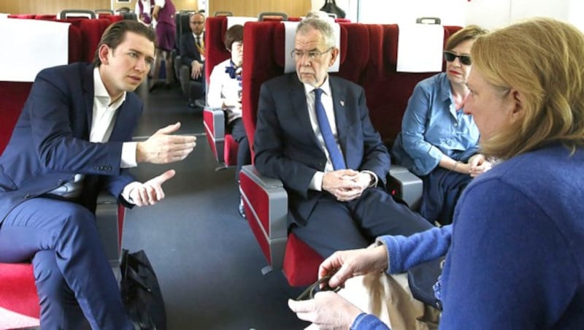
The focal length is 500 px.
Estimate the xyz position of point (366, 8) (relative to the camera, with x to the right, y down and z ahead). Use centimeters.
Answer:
(93, -196, 619)

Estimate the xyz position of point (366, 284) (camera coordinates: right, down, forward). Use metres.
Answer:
(0.16, 0.26, 1.09)

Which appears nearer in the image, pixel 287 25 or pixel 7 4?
pixel 287 25

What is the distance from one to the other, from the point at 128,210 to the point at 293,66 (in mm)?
1476

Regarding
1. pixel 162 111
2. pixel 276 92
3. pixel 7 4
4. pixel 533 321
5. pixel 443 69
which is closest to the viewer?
pixel 533 321

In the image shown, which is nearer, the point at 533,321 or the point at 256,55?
the point at 533,321

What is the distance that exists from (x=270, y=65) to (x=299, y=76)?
0.17 metres

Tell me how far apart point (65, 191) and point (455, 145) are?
156cm

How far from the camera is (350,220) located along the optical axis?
1851 mm

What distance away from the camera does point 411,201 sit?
1.97 m

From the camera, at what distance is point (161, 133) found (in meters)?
1.70

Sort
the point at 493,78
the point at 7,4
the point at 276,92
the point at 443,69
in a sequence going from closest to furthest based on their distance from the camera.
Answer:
1. the point at 493,78
2. the point at 276,92
3. the point at 443,69
4. the point at 7,4

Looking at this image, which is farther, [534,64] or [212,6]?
[212,6]

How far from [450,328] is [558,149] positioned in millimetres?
313

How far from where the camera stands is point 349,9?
22.7 ft

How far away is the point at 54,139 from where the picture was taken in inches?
63.2

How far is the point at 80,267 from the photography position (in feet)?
4.89

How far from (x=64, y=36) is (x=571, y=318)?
1865 mm

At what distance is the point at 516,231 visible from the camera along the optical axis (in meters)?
0.67

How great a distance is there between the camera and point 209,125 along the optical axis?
3342 millimetres

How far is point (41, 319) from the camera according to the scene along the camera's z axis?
1462 millimetres

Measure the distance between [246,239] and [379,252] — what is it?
1.60 meters

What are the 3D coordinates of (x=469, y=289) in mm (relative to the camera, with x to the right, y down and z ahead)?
(255, 178, 710)
